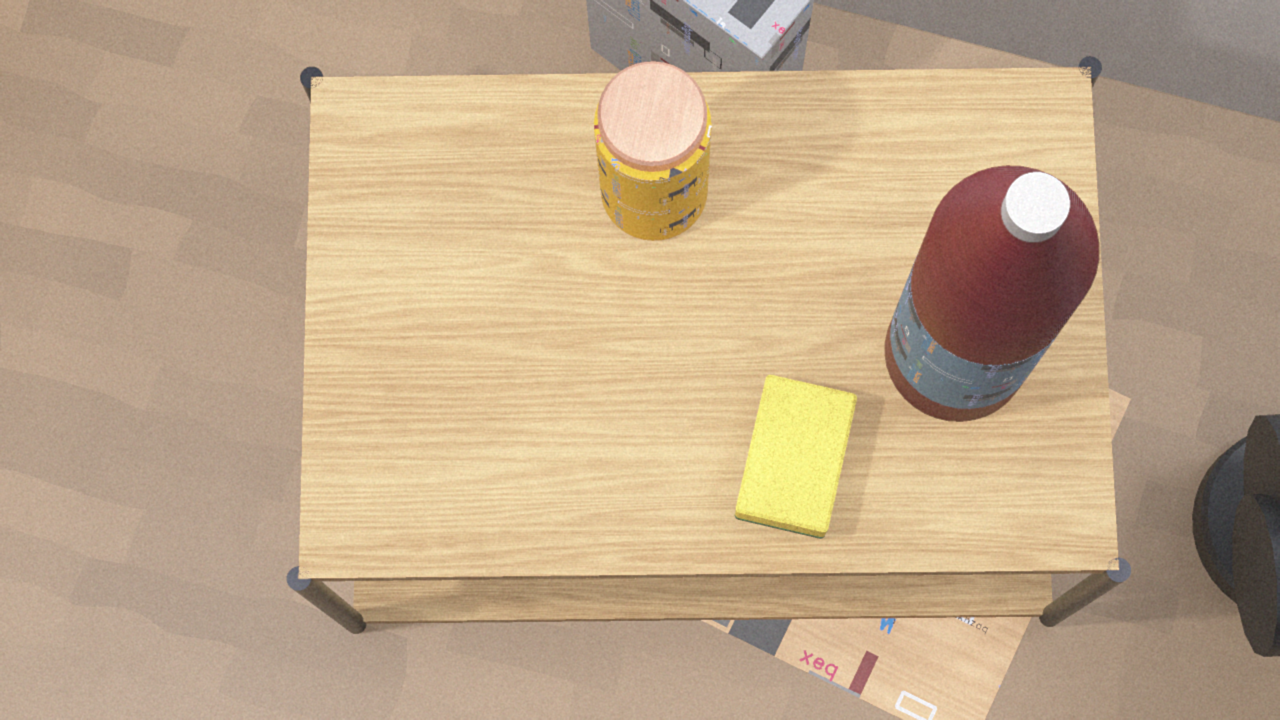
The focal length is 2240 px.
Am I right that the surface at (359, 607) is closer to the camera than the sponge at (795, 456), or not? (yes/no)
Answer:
no
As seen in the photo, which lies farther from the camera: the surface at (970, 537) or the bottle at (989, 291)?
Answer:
The surface at (970, 537), by depth.
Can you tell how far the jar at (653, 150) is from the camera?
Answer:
Roughly 1.24 metres.
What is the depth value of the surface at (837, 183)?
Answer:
Maybe 1.39 metres.
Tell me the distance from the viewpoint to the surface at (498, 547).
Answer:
The depth is 1.34 metres.
